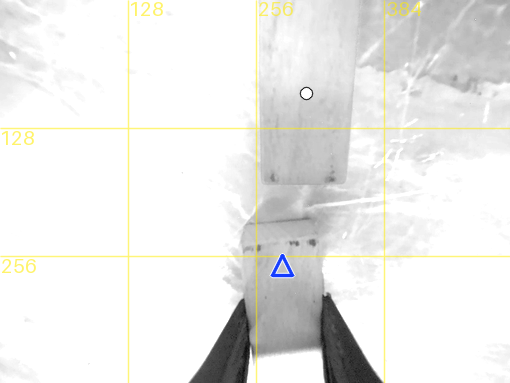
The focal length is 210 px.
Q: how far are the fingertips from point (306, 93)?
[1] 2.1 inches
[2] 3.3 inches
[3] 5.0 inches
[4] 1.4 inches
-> [2] 3.3 inches
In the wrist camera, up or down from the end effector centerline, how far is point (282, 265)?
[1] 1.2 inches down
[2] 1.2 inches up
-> [2] 1.2 inches up
